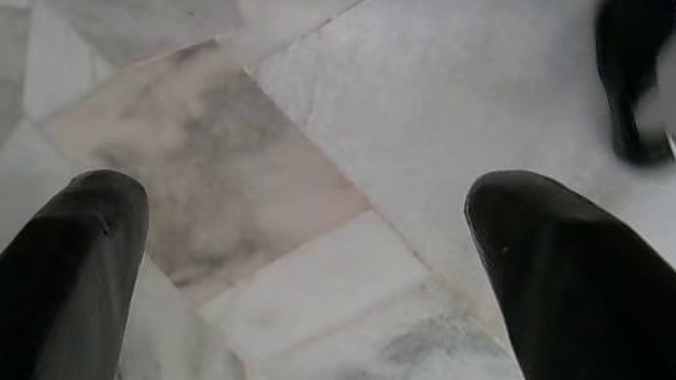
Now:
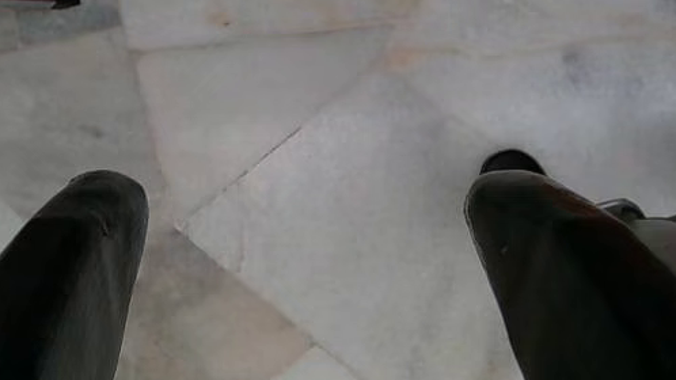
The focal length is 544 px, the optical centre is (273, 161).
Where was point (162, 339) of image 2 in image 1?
[215, 182]
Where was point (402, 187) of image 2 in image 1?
[498, 58]
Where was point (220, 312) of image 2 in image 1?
[279, 163]
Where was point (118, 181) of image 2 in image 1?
on the gripper
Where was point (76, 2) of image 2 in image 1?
out of view
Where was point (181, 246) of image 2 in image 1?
[248, 90]
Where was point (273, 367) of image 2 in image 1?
[324, 223]
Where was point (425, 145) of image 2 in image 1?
[534, 15]
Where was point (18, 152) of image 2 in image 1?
out of view
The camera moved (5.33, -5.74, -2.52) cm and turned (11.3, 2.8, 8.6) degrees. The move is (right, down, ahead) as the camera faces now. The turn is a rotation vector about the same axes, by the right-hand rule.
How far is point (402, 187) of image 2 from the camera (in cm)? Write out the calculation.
Same point in image 1: (498, 58)
Lens distortion: small
Corrected for the turn = (498, 58) rotated by (-11.3, -2.8, -8.6) degrees = (454, 138)
Shift in x = 454 - 402 = 52 px
Pixels from centre = 454 - 273 = 181 px
Depth = (focal length · move right - pixels from centre · move ahead) / shift = (544 · 5.33 - 181 · (-2.52)) / 52 = (2899.52 - (-456.12)) / 52 = 3355.64 / 52 = 64.5 cm
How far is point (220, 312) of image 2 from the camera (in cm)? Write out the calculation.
Same point in image 1: (279, 163)
Lens distortion: small
Corrected for the turn = (279, 163) rotated by (-11.3, -2.8, -8.6) degrees = (261, 273)
Shift in x = 261 - 220 = 41 px
Pixels from centre = 261 - 273 = -12 px
Depth = (focal length · move right - pixels from centre · move ahead) / shift = (544 · 5.33 - (-12) · (-2.52)) / 41 = (2899.52 - 30.24) / 41 = 2869.28 / 41 = 70.0 cm
